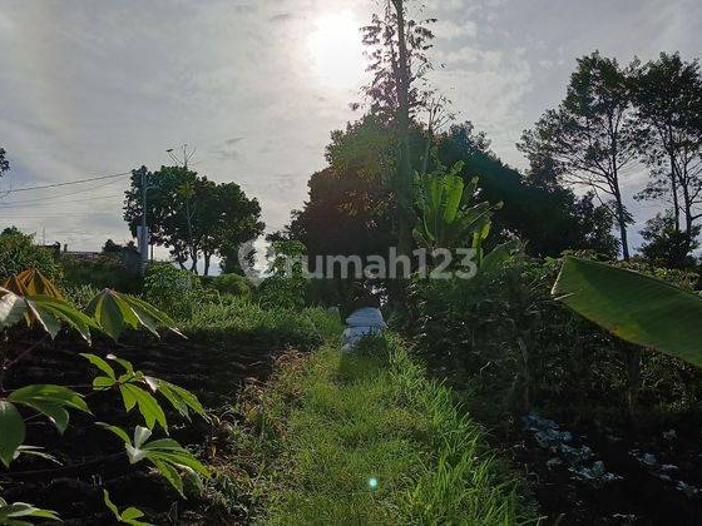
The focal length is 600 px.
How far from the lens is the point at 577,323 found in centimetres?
581

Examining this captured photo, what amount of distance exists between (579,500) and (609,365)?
228 centimetres

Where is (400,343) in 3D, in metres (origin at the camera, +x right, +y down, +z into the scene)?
(0.79, 1.29, 9.54)

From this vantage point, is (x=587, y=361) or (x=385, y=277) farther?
(x=385, y=277)

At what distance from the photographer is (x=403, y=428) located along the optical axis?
4.50m

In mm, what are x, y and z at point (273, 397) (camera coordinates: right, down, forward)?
(-687, 1202, 5363)

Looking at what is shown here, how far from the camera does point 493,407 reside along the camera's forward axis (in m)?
5.52

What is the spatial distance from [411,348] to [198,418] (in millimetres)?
4797

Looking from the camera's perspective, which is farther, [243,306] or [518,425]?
[243,306]

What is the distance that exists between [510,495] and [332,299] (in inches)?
895

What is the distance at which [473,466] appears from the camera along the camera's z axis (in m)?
3.84

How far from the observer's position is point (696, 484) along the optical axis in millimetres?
4174

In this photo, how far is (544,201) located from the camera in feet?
83.8

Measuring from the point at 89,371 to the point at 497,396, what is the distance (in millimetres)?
3713

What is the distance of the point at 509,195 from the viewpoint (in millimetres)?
26069

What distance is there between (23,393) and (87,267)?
54.2 feet

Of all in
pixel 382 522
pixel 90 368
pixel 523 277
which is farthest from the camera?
pixel 523 277

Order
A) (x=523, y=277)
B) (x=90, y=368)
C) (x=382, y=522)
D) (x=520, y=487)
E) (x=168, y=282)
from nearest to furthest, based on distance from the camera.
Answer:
(x=382, y=522), (x=520, y=487), (x=90, y=368), (x=523, y=277), (x=168, y=282)

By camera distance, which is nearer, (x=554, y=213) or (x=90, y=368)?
(x=90, y=368)

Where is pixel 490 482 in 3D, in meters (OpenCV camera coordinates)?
(0.84, 1.32, 3.60)

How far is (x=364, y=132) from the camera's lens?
20.1 m

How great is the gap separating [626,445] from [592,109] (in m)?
22.1

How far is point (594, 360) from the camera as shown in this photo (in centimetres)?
586
